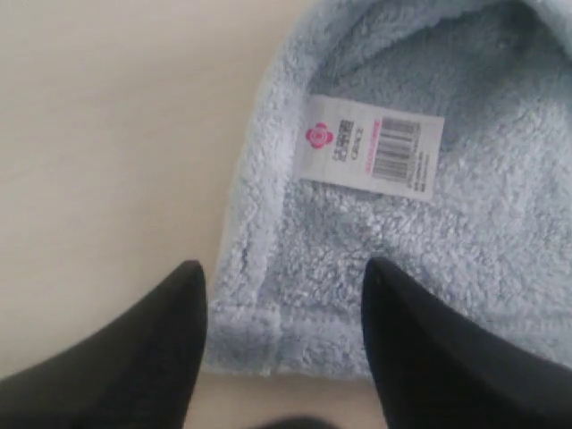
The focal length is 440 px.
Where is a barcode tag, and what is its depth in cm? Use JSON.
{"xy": [354, 145], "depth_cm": 14.9}
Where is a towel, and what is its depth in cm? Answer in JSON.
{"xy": [481, 64], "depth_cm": 16.1}
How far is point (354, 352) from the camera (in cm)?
13.6
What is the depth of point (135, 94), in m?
0.148
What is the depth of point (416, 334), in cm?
8.3
